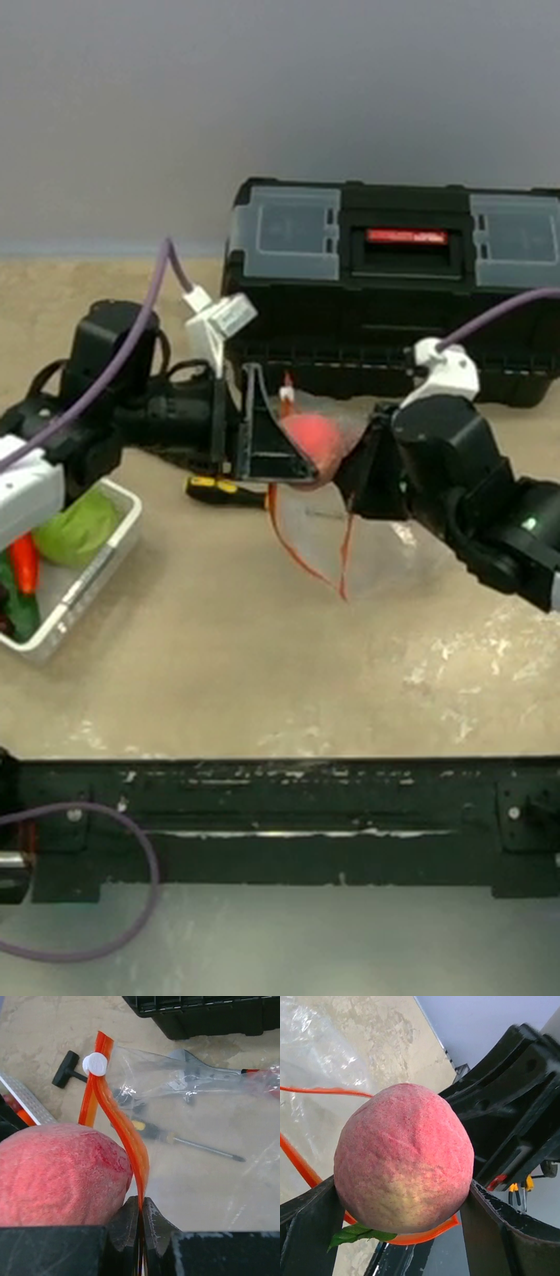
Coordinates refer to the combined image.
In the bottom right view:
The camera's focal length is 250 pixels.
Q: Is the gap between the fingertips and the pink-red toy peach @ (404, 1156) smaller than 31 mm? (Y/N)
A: N.
